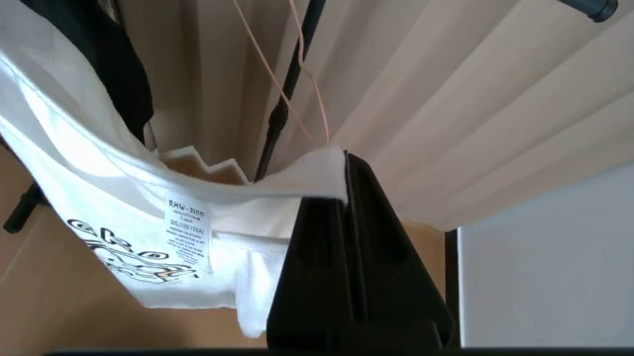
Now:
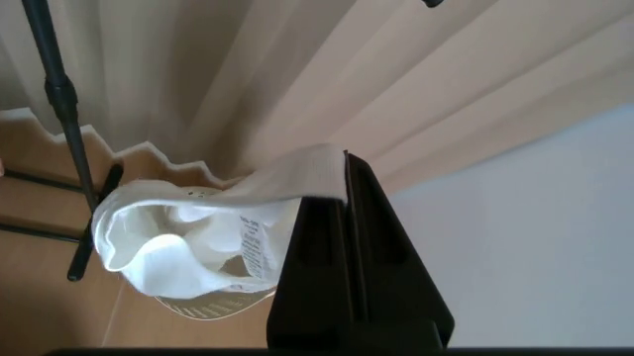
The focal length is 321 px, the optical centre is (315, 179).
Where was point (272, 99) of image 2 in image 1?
[396, 125]
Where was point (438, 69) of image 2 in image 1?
[559, 83]
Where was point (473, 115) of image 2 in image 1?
[596, 122]
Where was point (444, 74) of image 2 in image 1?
[565, 87]
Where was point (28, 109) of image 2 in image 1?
[191, 150]
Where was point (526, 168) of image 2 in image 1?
out of view
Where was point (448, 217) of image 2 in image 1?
[573, 229]
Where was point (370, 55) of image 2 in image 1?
[492, 78]
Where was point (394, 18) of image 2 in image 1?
[518, 44]
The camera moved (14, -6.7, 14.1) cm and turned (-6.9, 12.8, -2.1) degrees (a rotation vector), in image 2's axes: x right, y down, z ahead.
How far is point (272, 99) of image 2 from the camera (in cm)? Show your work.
In image 1: (396, 125)
Lens distortion: small
Without the rotation = (396, 125) rotated by (6.9, -12.8, 2.1) degrees = (326, 88)
Parallax in x = 326 - 272 = 54 px
Pixels from centre = 326 - 315 = 11 px
Depth = (focal length * move right - pixels from centre * move ahead) / parallax = (321 * 14 - 11 * 14.1) / 54 = (4494 - 155.1) / 54 = 4338.9 / 54 = 80.3 cm
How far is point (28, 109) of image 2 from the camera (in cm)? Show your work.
In image 1: (191, 150)
Lens distortion: too large to triangulate
Estimated depth ~ 102.3 cm
